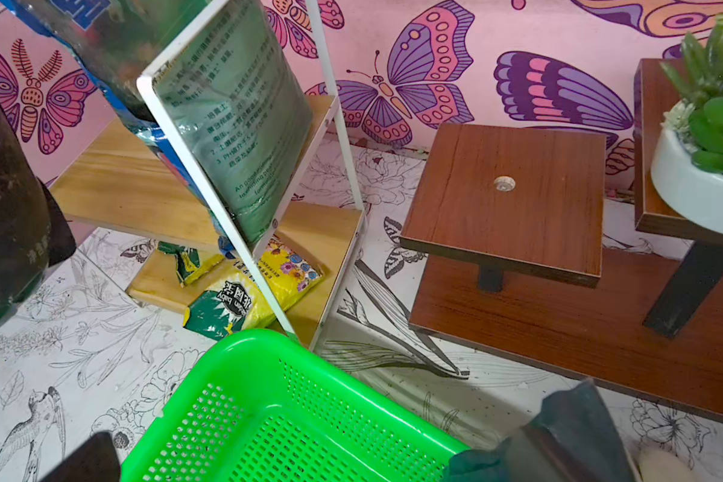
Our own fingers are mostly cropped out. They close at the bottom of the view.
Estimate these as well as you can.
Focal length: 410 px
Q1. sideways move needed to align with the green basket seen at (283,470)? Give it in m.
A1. 0.035 m left

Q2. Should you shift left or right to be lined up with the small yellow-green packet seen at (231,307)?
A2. Left

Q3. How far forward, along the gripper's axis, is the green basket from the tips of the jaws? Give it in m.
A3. Approx. 0.203 m

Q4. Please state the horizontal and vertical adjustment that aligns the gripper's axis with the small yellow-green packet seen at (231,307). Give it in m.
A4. 0.102 m left and 0.207 m down

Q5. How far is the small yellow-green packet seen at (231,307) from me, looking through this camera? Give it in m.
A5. Approx. 0.477 m

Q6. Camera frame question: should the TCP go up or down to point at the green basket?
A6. Down

